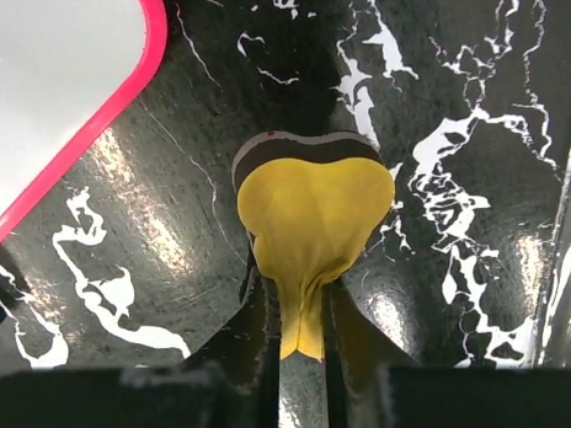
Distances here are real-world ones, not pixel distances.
Measure how far pixel (291, 156) and pixel (489, 36) are from each other. A rough figure will do. -> 0.09 meters
How far into the scene is pixel (454, 100), counting from the camera? A rough figure will do. -> 0.17 meters
Find the depth of pixel (311, 69). A rough figure will do. -> 0.16 meters
What distance is pixel (5, 202) from the camera at? A rough figure will do. -> 0.17 meters
